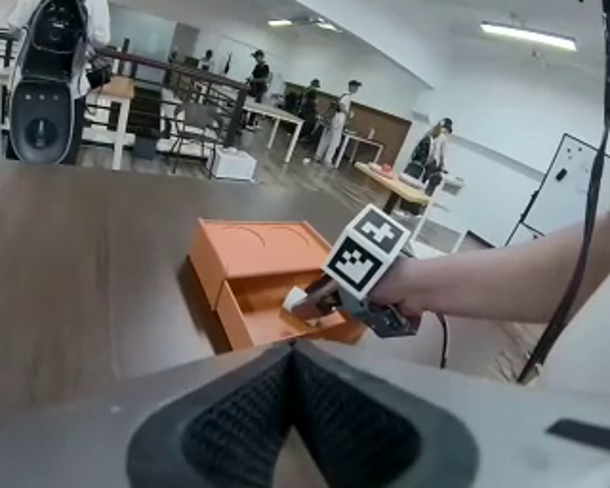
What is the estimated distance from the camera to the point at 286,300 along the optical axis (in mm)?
463

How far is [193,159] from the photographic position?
2945mm

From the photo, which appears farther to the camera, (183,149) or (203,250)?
(183,149)

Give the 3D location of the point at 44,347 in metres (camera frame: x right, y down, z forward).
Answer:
(-0.300, 0.134, 0.260)

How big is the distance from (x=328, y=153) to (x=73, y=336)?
4.969 meters

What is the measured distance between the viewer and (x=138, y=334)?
341 millimetres

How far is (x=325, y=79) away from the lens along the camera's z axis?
198.37 inches

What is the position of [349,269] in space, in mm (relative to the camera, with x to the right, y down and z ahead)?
(52, 30, 335)

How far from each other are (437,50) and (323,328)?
18.799 ft

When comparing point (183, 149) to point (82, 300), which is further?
point (183, 149)

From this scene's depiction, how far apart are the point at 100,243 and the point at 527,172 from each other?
5032 millimetres

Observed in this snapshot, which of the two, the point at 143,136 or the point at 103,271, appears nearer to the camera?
the point at 103,271

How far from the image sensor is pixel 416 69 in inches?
165.47

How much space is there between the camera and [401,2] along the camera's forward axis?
3.413m

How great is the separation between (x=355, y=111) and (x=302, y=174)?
2166 mm

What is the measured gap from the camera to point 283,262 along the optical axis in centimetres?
49.0

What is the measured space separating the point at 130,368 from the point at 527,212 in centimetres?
309.8

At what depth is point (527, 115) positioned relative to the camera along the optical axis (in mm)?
3559

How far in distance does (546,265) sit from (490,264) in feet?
0.190

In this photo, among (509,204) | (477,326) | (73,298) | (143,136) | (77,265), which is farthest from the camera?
(509,204)

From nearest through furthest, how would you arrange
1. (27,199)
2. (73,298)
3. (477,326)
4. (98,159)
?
(73,298) < (27,199) < (477,326) < (98,159)

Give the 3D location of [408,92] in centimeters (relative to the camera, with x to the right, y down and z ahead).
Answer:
(203.0, -283.0, 488.2)

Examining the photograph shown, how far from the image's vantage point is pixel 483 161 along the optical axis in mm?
4177
